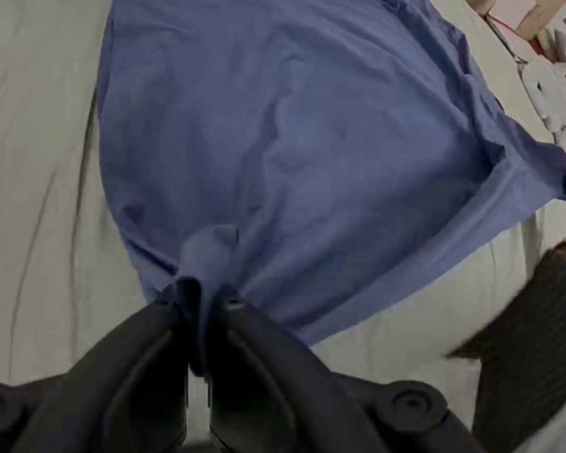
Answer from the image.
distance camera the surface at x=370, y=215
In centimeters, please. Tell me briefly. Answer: The distance from the camera to the surface at x=370, y=215 is 27.8 cm.
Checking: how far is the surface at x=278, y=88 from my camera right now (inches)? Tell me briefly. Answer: Along the camera's viewing axis, the surface at x=278, y=88 is 10.7 in out.
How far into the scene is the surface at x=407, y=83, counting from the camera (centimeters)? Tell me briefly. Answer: Relative to the camera, the surface at x=407, y=83 sits at a depth of 34.3 cm.
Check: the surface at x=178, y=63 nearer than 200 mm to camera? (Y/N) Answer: N
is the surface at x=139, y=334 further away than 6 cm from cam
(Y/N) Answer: Y
